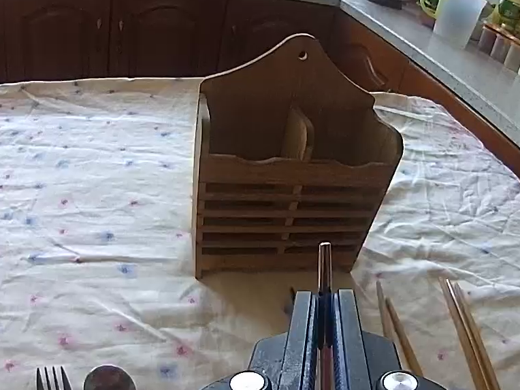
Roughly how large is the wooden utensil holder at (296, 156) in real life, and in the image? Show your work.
True span ≈ 18.9 cm
Opposite edges: (292, 35), (300, 269)
Span in the image = √((300 - 292)² + (269 - 35)²) = 234 px
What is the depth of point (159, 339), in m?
0.271
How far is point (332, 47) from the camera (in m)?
1.327
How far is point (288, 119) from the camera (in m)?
0.327
